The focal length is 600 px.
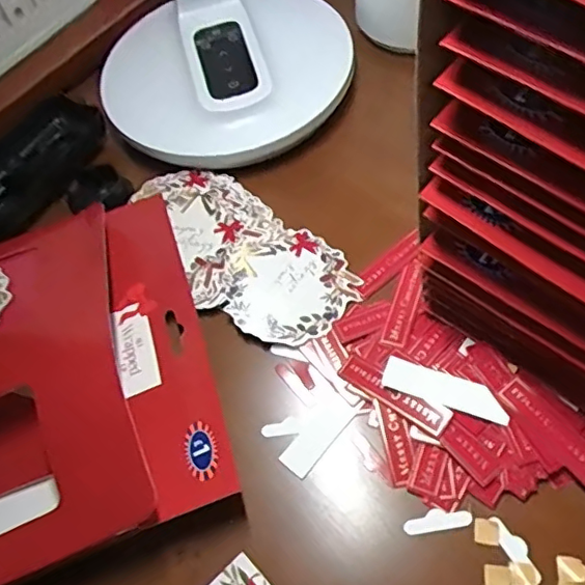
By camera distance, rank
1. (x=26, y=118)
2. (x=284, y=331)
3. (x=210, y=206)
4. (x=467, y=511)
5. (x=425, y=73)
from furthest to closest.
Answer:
(x=26, y=118) → (x=210, y=206) → (x=284, y=331) → (x=467, y=511) → (x=425, y=73)

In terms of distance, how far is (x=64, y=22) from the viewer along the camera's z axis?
46.1cm

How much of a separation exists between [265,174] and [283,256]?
0.241 feet

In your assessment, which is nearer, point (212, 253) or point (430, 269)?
point (430, 269)

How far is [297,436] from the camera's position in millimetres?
292

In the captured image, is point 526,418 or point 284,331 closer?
point 526,418

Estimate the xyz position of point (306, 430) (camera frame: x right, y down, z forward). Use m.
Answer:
(0.007, 0.067, 0.293)

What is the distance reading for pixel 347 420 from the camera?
0.959ft

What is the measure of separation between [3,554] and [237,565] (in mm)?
99

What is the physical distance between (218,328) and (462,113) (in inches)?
6.77

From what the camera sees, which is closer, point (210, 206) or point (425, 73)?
point (425, 73)

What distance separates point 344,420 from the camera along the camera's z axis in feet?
0.96

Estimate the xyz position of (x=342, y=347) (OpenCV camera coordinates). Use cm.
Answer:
(2.6, 2.8, 30.9)

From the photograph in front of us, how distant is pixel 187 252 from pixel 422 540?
0.19m

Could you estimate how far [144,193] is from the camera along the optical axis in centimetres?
37.3

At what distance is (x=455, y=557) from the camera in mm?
258

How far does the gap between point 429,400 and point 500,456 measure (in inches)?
1.53

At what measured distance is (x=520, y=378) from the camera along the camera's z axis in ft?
0.93

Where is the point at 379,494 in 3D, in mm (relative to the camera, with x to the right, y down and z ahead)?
(39, 92, 275)

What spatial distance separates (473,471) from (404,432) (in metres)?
0.04

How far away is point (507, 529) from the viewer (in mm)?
259

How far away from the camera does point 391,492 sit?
0.900 feet

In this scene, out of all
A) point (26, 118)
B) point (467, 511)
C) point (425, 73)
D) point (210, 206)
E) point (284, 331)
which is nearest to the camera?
point (425, 73)
